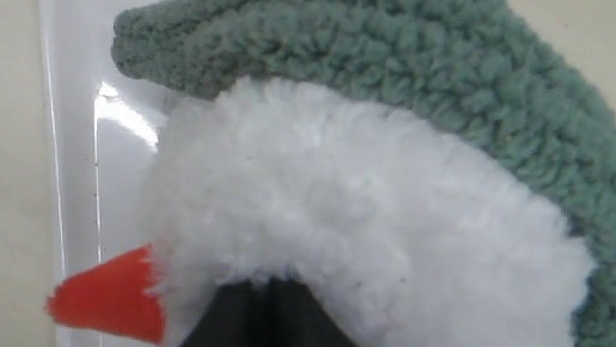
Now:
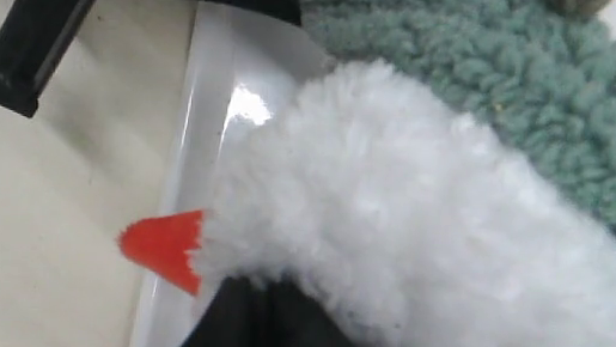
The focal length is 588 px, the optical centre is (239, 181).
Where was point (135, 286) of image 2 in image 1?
out of view
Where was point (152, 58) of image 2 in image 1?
[14, 144]
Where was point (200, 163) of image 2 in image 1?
[82, 226]
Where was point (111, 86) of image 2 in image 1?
out of view
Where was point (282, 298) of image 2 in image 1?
on the gripper
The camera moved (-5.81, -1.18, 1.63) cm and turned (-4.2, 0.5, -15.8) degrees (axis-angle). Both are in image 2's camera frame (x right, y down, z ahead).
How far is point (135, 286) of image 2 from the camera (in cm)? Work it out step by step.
Match in image 1: out of view, so can't triangulate
Depth by eye ≈ 25.8 cm
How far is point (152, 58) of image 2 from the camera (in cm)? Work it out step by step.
Match in image 1: (14, 144)
Lens distortion: small
With the camera's turn undone = (14, 144) rotated by (4.2, -0.5, 15.8) degrees = (30, 39)
Shift in x = 30 - 152 = -122 px
Pixels from centre = 30 - 239 = -209 px
Depth = (focal length * move right - pixels from centre * move ahead) / shift = (588 * (-5.81) - (-209) * 1.63) / (-122) = (-3416.28 - (-340.67)) / (-122) = -3075.61 / (-122) = 25.2 cm
